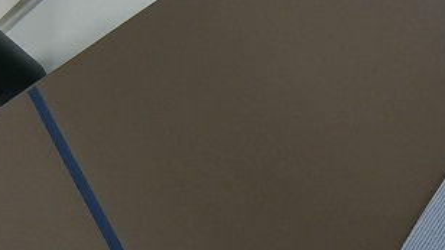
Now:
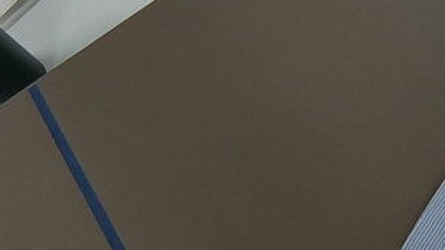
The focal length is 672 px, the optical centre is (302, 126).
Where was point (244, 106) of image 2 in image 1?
[243, 108]
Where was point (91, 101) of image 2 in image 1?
[91, 103]
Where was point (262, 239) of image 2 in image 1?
[261, 240]
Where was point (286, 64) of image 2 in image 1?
[285, 66]
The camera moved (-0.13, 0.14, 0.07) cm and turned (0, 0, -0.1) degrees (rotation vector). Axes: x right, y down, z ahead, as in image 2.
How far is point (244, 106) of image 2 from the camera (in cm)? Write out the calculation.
Match in image 1: (243, 108)
Lens distortion: small
Without the rotation = (243, 108) rotated by (0, 0, 0.1) degrees = (243, 108)
Disparity in y = 108 - 106 = 2 px, too small to triangulate
Depth by eye ~ 59.1 cm
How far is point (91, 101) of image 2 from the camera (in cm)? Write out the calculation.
Match in image 1: (91, 103)
Lens distortion: small
Without the rotation = (91, 103) rotated by (0, 0, 0.1) degrees = (91, 103)
Disparity in y = 103 - 101 = 2 px, too small to triangulate
Depth by eye ~ 62.6 cm
